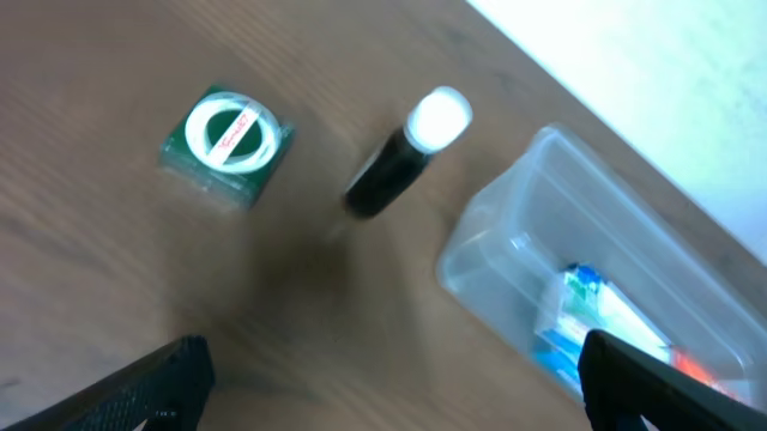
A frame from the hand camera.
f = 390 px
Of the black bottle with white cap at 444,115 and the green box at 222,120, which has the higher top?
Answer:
the black bottle with white cap
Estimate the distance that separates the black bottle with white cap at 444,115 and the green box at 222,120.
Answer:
14.6 cm
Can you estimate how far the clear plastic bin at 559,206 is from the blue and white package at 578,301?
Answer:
11.0 cm
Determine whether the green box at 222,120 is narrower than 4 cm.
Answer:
no
